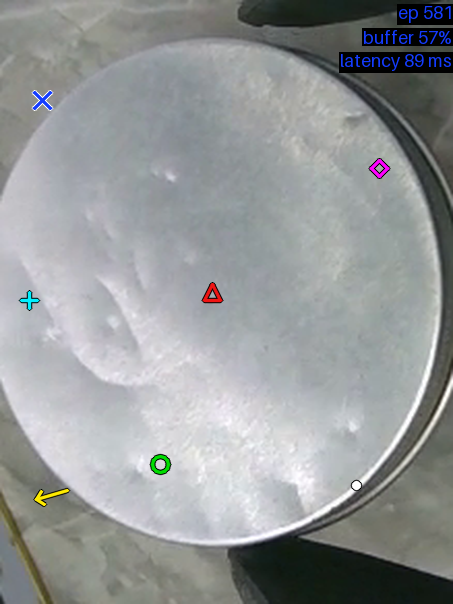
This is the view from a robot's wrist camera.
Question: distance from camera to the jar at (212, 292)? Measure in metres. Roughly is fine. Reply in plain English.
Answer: The jar at (212, 292) sits about 0.14 m away.

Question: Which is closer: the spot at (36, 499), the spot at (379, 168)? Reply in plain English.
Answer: The spot at (379, 168) is closest.

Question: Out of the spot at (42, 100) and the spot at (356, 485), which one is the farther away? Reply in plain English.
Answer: The spot at (42, 100) is farther.

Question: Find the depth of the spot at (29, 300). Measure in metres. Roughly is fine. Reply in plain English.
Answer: The depth is 0.16 m.

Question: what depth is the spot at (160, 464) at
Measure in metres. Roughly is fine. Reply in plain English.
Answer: Maybe 0.15 m.

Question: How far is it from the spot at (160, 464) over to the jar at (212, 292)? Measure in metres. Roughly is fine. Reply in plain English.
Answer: About 0.03 m.

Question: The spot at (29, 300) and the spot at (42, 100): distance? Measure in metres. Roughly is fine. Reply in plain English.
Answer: Close to 0.09 m.

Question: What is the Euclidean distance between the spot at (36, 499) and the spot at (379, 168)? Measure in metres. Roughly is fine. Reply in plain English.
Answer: It comes to 0.15 m.

